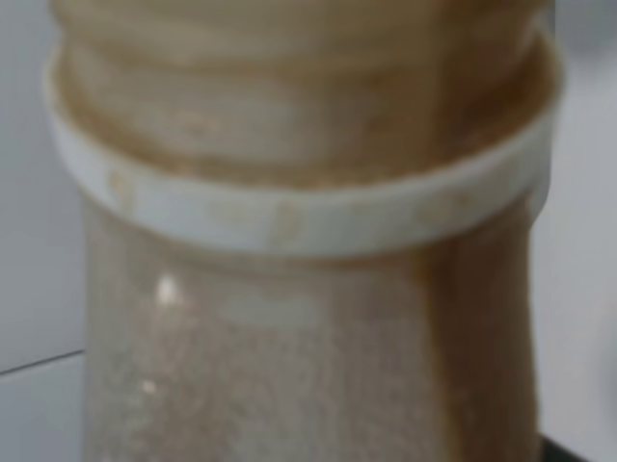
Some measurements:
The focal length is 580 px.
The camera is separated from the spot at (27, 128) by 44.6 centimetres.
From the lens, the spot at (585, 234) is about 31.1 centimetres away.
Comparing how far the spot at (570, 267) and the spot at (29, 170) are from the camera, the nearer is the spot at (570, 267).
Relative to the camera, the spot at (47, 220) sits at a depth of 49.2 centimetres.
